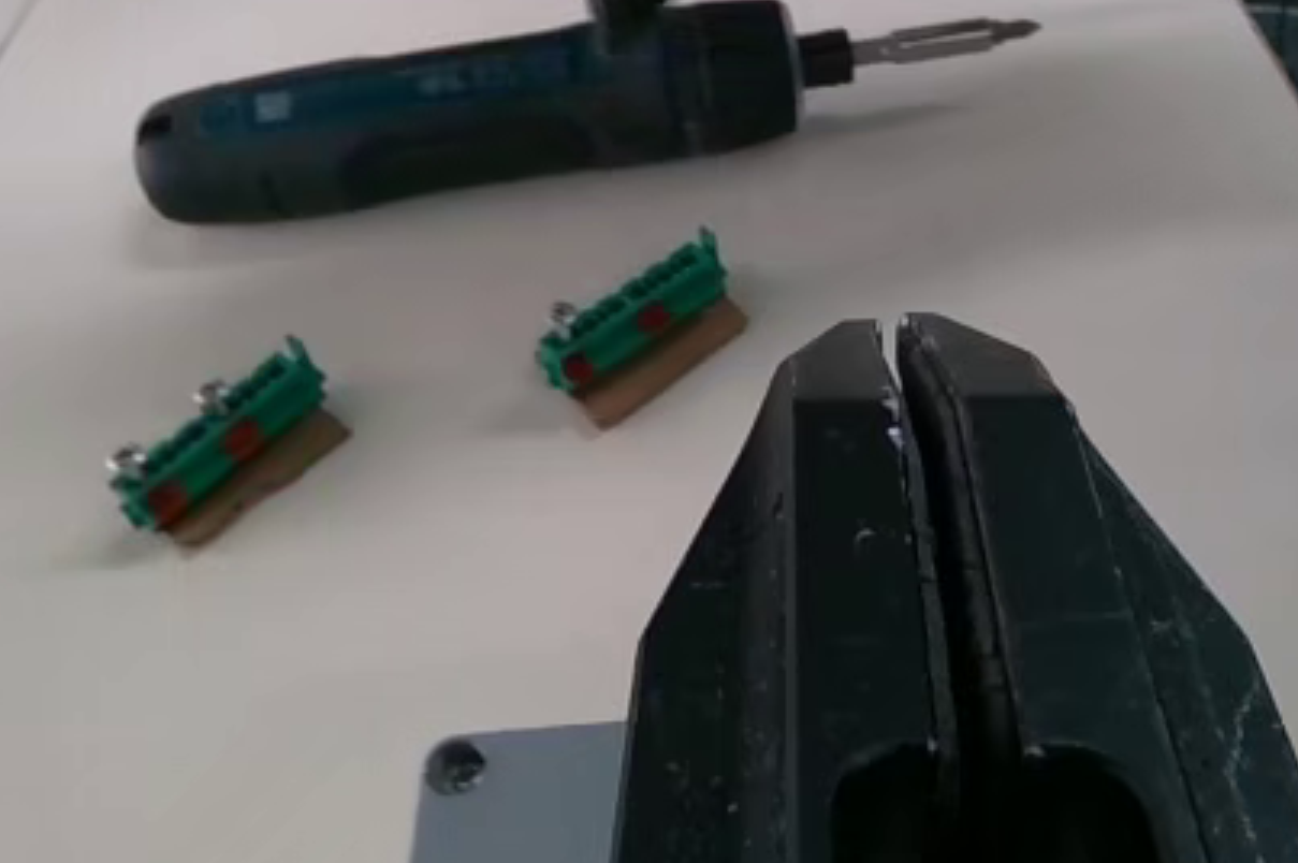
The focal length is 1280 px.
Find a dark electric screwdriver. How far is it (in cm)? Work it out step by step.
Position in the image: (355, 133)
Edge pixels: (140, 168), (1034, 26)
Size in pixels = sqrt((1034 - 140)^2 + (168 - 26)^2) = 905 px
Real size ≈ 24.3 cm
Distance = focal length * real size / size in pixels = 1280 * 24.3 / 905 = 34.4 cm
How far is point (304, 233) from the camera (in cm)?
34.3
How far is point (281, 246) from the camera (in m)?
0.340
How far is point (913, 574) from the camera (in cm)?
6.5
